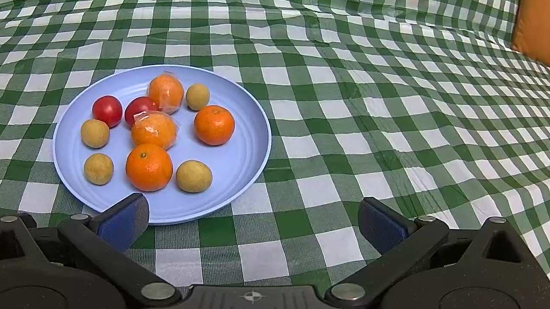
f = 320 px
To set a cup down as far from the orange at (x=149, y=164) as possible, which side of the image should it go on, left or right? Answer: right
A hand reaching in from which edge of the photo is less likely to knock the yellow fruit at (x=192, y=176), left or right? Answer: right
